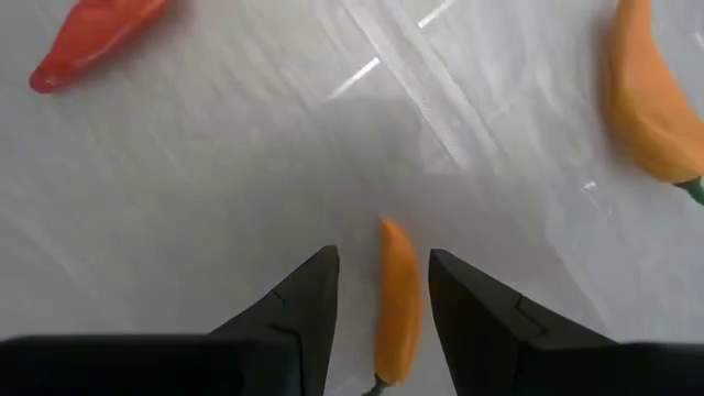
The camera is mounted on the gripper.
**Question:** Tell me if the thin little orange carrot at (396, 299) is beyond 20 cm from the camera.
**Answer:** No.

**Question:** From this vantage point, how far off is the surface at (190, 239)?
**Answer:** 12.2 cm.

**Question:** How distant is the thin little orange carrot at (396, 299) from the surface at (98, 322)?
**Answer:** 10.9 cm.

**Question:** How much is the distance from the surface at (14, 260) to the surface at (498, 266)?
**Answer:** 17.0 cm.

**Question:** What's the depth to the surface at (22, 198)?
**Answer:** 12.2 cm.

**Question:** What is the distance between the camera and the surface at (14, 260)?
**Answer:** 12.6 cm.

